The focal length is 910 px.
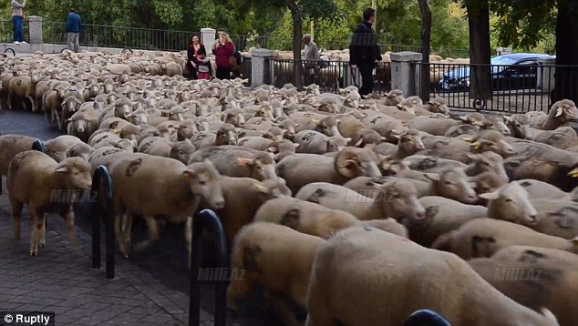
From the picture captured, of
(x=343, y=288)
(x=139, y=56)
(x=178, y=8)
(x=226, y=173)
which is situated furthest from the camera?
(x=178, y=8)

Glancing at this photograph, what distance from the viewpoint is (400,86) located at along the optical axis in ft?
65.7

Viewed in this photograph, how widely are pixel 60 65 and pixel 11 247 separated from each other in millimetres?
17444

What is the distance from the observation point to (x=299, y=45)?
27.1 metres

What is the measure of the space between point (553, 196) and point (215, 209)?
2.98 m

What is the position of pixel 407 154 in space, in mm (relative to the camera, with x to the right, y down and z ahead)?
(1342, -98, 10289)

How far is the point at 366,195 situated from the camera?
8.16m

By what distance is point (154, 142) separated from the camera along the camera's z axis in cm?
1088

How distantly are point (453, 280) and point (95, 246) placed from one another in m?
4.67

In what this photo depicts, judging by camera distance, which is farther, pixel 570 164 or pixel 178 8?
pixel 178 8

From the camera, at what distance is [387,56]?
35094 mm

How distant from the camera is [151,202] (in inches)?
352

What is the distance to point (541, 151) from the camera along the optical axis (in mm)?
9562

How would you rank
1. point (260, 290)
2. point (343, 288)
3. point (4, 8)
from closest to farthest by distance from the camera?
point (343, 288)
point (260, 290)
point (4, 8)

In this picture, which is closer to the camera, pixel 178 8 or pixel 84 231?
pixel 84 231

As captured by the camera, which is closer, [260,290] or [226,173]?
[260,290]

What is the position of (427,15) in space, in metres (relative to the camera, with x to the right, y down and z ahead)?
(3.39, -3.61, 22.20)

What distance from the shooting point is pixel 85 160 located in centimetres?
993

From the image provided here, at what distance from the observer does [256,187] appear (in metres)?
8.16

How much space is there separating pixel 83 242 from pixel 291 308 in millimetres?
3723

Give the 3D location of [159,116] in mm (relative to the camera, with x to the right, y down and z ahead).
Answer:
(-2014, -733, 14133)

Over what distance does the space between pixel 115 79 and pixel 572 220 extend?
16.5 m

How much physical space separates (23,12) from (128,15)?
5.22 meters
